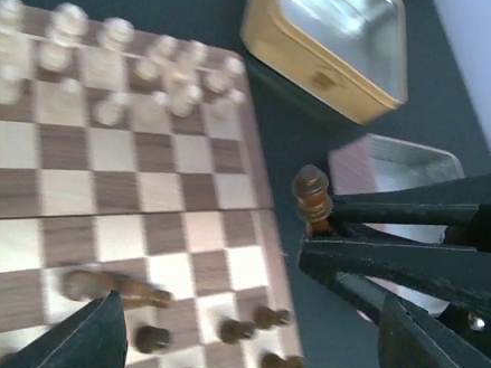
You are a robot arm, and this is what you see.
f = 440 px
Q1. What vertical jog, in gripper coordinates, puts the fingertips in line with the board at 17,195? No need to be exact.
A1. down by 5 centimeters

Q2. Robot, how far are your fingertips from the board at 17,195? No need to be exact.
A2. 20 centimeters

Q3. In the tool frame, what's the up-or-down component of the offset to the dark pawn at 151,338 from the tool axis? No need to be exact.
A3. down by 12 centimeters

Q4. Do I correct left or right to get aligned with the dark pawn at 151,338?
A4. left

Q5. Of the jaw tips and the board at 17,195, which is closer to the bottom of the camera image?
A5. the jaw tips

